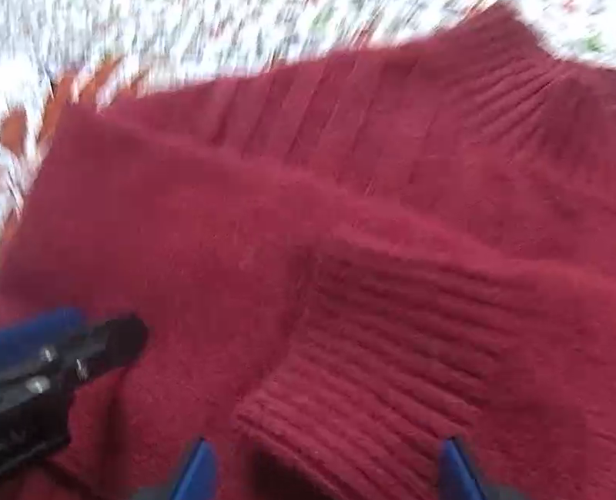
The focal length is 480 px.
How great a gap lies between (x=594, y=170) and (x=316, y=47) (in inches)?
5.96

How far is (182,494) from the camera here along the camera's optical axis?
0.289 feet

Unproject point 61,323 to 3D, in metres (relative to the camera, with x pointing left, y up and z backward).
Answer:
(0.105, -0.027, -0.180)

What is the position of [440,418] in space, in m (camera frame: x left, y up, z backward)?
(-0.040, -0.049, -0.131)

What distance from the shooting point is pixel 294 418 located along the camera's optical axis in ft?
0.450

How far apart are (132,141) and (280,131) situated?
7.5 centimetres

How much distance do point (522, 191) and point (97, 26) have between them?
31.3cm

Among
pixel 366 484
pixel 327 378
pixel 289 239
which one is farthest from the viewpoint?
pixel 289 239

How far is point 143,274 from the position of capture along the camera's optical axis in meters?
0.188

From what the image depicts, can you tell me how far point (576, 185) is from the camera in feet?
0.534

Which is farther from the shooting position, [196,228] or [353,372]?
[196,228]

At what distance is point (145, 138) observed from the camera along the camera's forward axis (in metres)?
0.219

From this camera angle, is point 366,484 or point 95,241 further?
point 95,241

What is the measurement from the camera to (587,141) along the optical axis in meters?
0.168

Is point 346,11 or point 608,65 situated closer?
point 608,65

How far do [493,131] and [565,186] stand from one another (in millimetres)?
36

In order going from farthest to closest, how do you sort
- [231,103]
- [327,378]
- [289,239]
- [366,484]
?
1. [231,103]
2. [289,239]
3. [327,378]
4. [366,484]

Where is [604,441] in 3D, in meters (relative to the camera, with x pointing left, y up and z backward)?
(-0.095, -0.058, -0.120)

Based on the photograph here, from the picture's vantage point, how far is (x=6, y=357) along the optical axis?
15.3 cm

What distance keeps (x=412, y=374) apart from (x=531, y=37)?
163 millimetres

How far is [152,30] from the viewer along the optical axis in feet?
0.937

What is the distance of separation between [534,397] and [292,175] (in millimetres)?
123

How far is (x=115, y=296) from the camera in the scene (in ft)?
0.620
